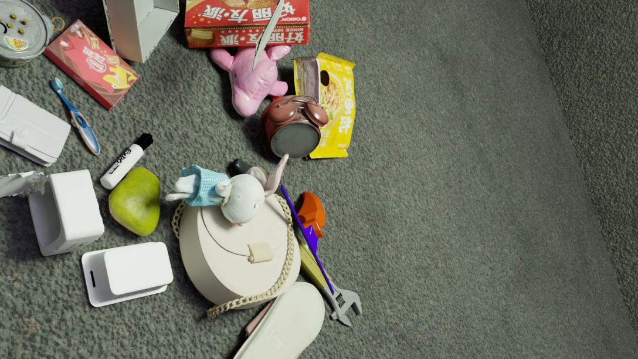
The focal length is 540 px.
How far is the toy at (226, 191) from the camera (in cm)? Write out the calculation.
Edge pixels: (165, 198), (279, 185)
Real size parallel to the image plane: about 17.9 cm
Size in the image = sqrt((279 - 165)^2 + (198 - 185)^2) = 115 px
Depth = focal length * real size / size in the image = 540 * 17.9 / 115 = 84.1 cm
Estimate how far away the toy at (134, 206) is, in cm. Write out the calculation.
Edge pixels: (139, 166), (139, 236)
Real size parallel to the image plane: about 10.9 cm
Size in the image = 236 - 166 = 70 px
Depth = focal length * real size / size in the image = 540 * 10.9 / 70 = 84.1 cm
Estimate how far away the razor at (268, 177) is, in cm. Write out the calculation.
Edge pixels: (229, 167), (285, 167)
Real size parallel to the image plane: about 10.7 cm
Size in the image = 285 - 229 = 56 px
Depth = focal length * real size / size in the image = 540 * 10.7 / 56 = 103.2 cm
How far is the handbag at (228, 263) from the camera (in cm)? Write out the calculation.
Edge pixels: (181, 203), (212, 317)
Real size parallel to the image plane: about 20.5 cm
Size in the image = sqrt((212 - 181)^2 + (317 - 203)^2) = 118 px
Depth = focal length * real size / size in the image = 540 * 20.5 / 118 = 93.8 cm
